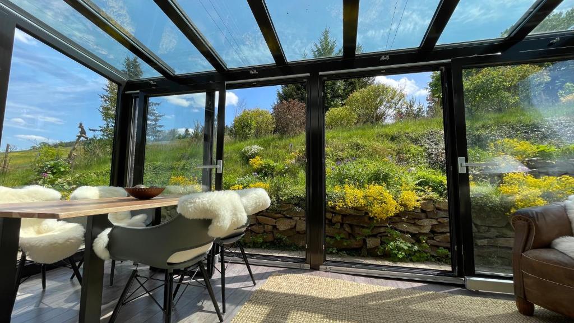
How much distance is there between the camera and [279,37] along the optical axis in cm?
226

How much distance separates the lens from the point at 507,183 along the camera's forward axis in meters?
2.10

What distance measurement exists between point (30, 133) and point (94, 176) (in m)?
0.86

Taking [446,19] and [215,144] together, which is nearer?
[446,19]

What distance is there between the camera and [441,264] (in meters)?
2.74

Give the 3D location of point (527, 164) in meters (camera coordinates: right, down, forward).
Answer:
(2.13, 0.03, 2.07)

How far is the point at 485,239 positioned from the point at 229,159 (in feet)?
11.5

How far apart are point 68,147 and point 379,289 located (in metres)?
3.65

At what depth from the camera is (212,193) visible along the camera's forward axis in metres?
1.16

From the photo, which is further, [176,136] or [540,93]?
[176,136]

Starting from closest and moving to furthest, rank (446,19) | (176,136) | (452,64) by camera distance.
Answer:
1. (446,19)
2. (452,64)
3. (176,136)

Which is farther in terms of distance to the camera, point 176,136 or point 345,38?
point 176,136

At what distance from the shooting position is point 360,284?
2154 mm

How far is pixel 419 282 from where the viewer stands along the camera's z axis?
224 cm

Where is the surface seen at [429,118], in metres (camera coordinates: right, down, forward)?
(1.98, -0.61, 3.27)

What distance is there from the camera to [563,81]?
2066 millimetres

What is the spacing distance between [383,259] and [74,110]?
4077mm

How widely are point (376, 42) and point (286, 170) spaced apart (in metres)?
2.19

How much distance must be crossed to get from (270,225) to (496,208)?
2519 mm

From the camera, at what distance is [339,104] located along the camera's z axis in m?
3.70

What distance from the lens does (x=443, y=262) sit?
277 cm

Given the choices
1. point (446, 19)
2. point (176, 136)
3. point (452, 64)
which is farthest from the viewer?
point (176, 136)

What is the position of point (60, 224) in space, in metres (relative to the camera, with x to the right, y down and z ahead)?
(-1.89, 0.52, 1.95)
